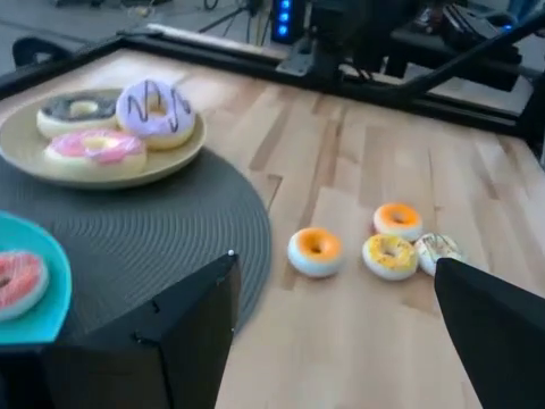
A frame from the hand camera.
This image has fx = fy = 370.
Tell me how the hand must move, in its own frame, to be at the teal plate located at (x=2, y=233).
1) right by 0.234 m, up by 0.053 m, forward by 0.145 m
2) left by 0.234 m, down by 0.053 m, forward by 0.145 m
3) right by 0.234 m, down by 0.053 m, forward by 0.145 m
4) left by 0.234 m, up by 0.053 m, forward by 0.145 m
2
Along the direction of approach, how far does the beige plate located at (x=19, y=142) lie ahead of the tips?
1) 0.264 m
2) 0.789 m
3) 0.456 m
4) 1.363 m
1
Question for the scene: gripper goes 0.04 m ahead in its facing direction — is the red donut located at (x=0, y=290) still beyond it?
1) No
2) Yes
2
